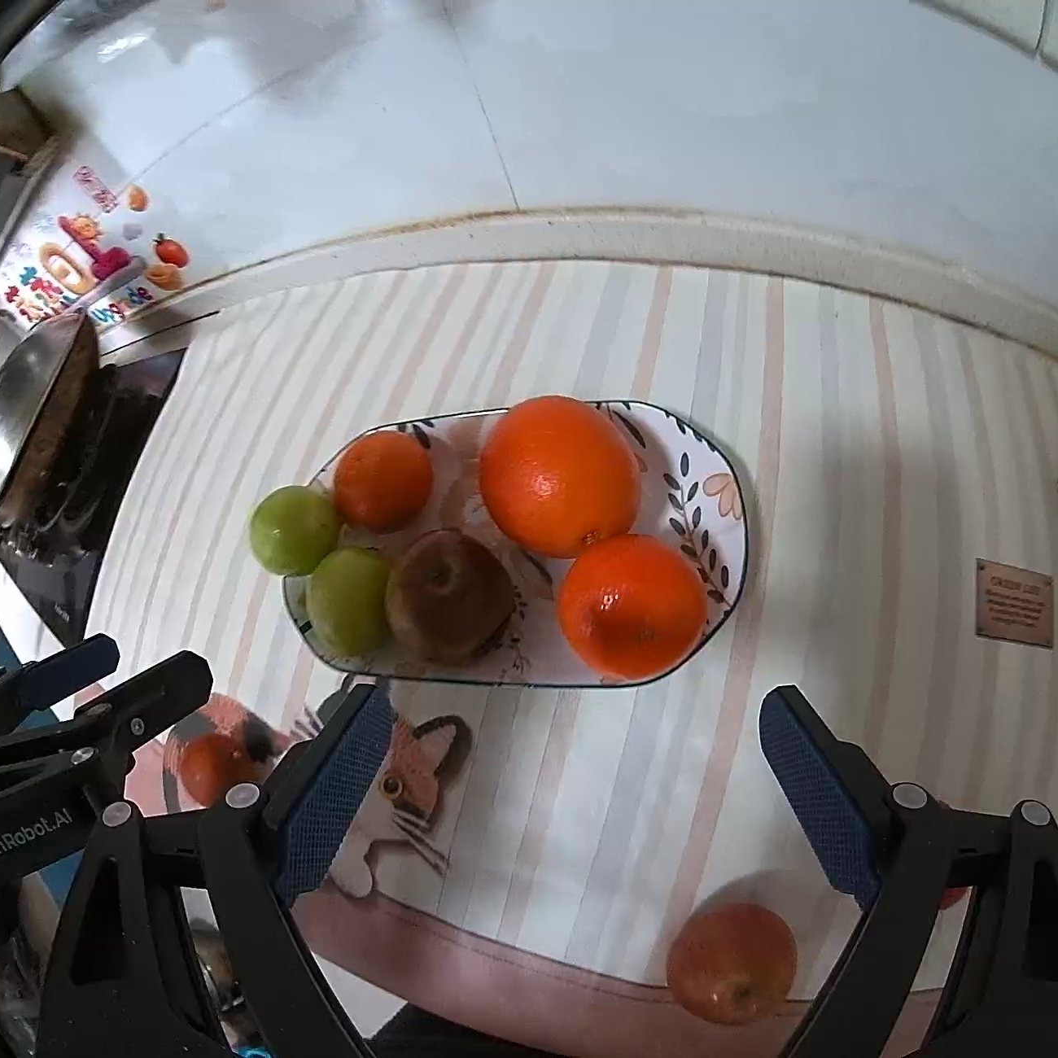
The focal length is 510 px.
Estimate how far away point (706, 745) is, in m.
0.236
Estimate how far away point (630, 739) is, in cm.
24.4
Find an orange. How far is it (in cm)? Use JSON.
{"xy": [557, 468], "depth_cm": 21.0}
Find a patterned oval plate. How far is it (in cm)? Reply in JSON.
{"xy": [692, 504], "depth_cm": 26.3}
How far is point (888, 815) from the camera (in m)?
0.064
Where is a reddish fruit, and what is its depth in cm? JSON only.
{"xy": [212, 762], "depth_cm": 23.3}
